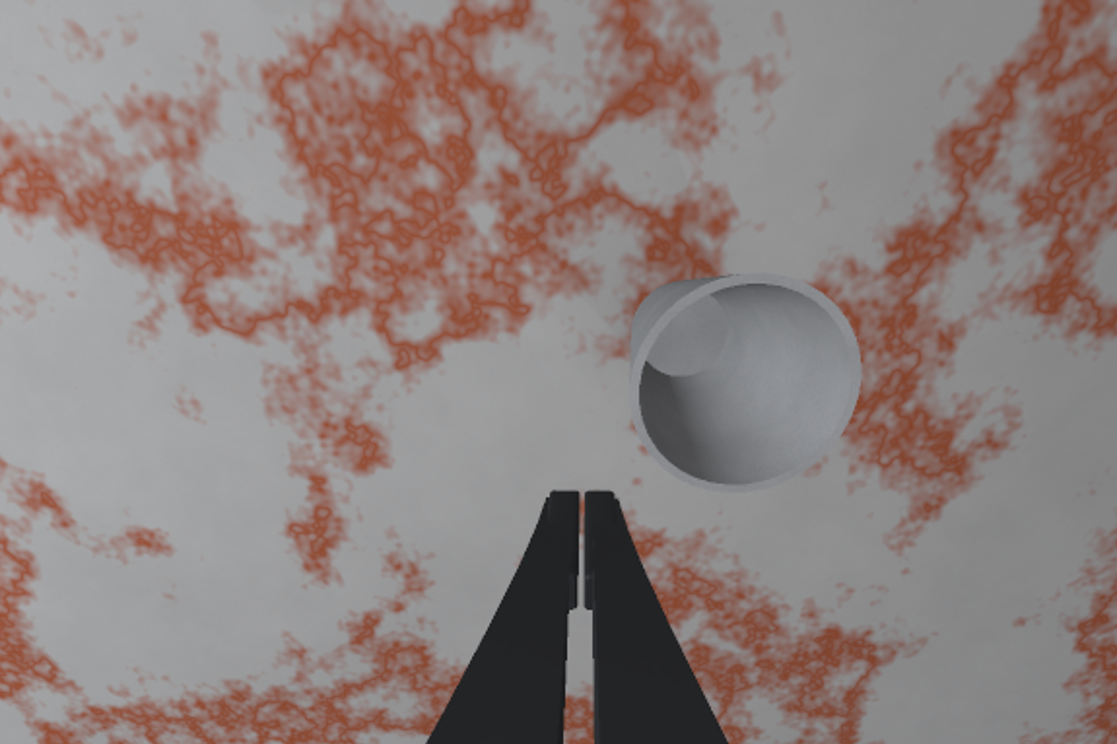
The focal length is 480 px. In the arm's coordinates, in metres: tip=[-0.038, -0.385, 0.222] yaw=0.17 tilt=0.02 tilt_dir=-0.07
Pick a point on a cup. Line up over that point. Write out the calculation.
Cup: at (741, 379)
Spot straight below the gripper: (579, 358)
Gap right in the picture ≈ 0.072 m
Gap up in the picture ≈ 0.000 m
Picture right, in the arm's axes = (cos(yaw), sin(yaw)) = (cos(0.17), sin(0.17)) = (0.986, 0.169)
Picture up, in the arm's axes = (-sin(yaw), cos(yaw)) = (-0.169, 0.986)
Move = gap right × picture right + gap up × picture up = 0.072 × (0.986, 0.169) + 0.000 × (-0.169, 0.986) = (0.071, 0.012) m
Goal = tip + move = (-0.038, -0.385) + (0.071, 0.012) = (0.033, -0.373) m
Distance to move = √(0.071² + 0.012²) = 0.072 m
Lined up already (within 0.02 m)? 0.072 ≥ 0.02, so no
